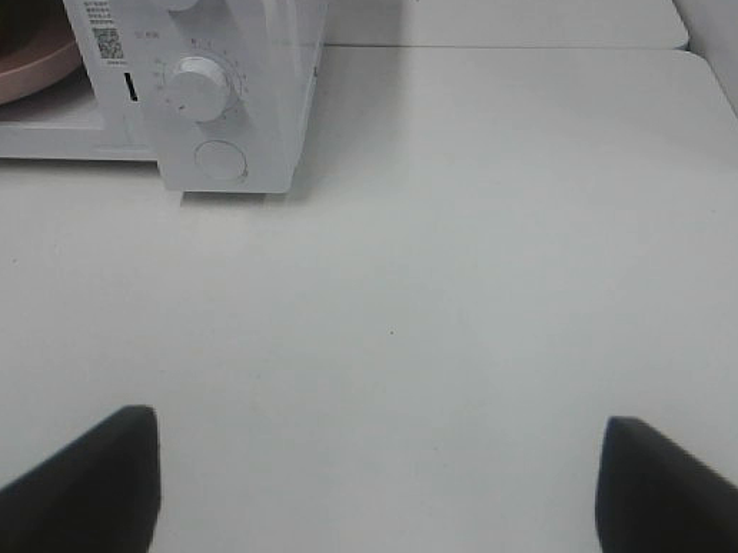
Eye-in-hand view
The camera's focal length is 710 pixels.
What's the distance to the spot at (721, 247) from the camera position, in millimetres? 488 millimetres
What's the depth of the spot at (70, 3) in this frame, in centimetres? 43 centimetres
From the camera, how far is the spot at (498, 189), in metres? 0.54 metres
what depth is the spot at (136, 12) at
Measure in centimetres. 43 centimetres
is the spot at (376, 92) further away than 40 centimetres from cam yes
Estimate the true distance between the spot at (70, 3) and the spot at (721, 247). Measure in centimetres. 45 centimetres
